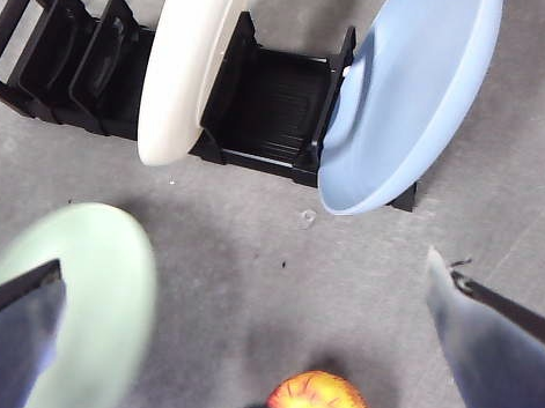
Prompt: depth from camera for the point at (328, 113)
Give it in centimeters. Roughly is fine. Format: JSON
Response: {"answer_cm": 40}

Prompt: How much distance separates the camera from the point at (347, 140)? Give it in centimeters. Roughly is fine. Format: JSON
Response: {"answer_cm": 43}

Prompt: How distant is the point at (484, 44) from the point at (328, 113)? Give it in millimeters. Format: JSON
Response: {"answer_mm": 152}

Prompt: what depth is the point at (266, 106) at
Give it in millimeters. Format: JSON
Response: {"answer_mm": 464}

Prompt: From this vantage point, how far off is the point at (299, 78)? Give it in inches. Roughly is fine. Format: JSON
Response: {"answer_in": 18}

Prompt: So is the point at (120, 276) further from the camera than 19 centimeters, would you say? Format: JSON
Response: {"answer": true}

